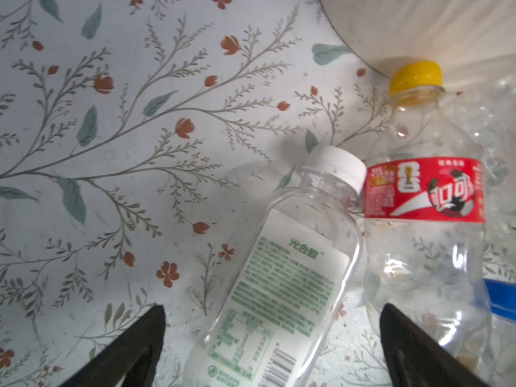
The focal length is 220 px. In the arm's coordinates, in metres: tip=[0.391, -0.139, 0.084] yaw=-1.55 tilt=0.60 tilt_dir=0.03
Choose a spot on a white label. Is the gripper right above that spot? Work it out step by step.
White label: at (285, 292)
Where the gripper would land: (270, 296)
Error right in the picture ≈ 0.009 m
Error up in the picture ≈ 0.002 m
Picture right, in the arm's axes = (cos(yaw), sin(yaw)) = (cos(-1.55), sin(-1.55)) = (0.021, -1.000)
Picture up, in the arm's axes = (-sin(yaw), cos(yaw)) = (1.000, 0.021)
Move = error right · picture right + error up · picture up = 0.009 · (0.021, -1.000) + 0.002 · (1.000, 0.021) = (0.002, -0.009) m
Goal = tip + move = (0.391, -0.139) + (0.002, -0.009) = (0.393, -0.148) m
Length of the move = √(0.002² + (-0.009)²) = 0.009 m
Lined up (within 0.02 m)? 0.009 < 0.02, so yes
